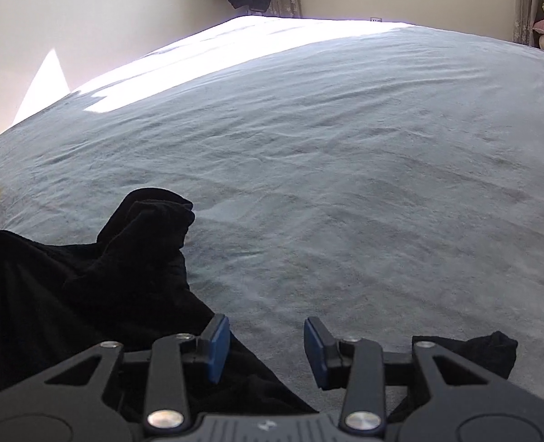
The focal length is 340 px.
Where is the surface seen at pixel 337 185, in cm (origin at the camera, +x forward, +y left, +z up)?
(32.8, -6.4, 3.5)

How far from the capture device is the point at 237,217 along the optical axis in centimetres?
31.0

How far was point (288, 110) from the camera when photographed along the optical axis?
0.49m

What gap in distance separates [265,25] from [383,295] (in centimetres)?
140.2

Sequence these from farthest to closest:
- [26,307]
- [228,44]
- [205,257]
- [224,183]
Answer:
1. [228,44]
2. [224,183]
3. [205,257]
4. [26,307]

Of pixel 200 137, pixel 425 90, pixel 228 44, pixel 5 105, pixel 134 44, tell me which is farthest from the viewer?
pixel 134 44

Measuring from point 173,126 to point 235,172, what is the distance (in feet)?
0.67

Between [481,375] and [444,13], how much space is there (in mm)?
2463

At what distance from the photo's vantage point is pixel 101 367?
0.235 ft

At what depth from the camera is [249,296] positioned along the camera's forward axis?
0.780ft

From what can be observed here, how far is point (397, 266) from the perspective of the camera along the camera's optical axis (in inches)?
9.52

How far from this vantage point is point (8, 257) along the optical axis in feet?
0.73

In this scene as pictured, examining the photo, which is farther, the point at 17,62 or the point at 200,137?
the point at 17,62

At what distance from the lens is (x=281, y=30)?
44.79 inches

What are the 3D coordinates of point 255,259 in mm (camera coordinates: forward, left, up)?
(266, 13, -30)

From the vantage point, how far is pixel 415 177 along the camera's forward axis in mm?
325

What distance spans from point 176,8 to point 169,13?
7.1 cm

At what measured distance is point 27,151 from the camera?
0.62m

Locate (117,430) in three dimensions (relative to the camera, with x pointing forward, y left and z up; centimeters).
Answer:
(4.8, 2.8, -3.8)

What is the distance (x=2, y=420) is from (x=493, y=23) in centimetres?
251.2

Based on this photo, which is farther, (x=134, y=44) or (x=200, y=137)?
(x=134, y=44)

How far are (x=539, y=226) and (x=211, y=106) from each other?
513mm

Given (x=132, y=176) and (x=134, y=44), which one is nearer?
(x=132, y=176)
